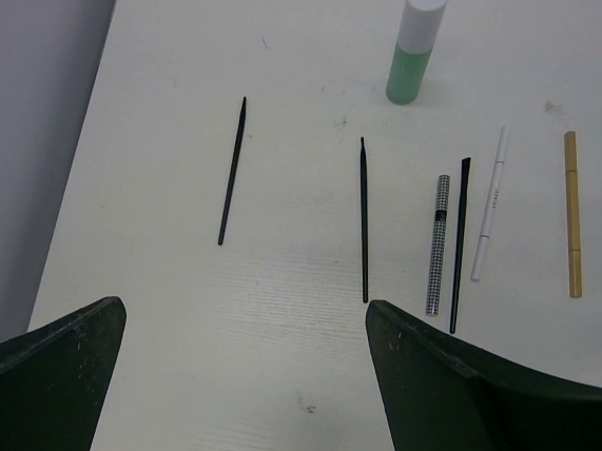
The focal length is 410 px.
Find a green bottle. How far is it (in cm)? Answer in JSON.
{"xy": [418, 37], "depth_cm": 32.3}
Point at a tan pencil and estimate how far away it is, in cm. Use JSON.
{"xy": [570, 137], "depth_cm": 36.8}
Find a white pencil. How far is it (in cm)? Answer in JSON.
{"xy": [492, 195], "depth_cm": 36.6}
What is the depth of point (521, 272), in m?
0.348
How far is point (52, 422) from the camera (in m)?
0.099
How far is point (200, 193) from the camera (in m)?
0.412
